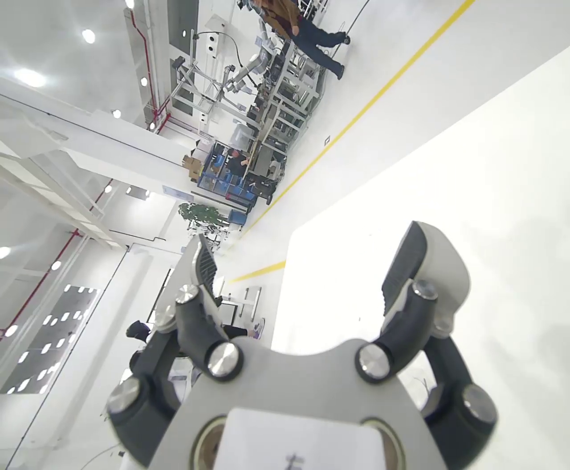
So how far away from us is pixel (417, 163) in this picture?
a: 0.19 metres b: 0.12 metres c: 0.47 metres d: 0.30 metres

c

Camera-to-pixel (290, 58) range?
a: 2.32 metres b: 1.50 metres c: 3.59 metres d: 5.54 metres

c

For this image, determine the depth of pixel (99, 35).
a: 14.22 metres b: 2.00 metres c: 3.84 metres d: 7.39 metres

c

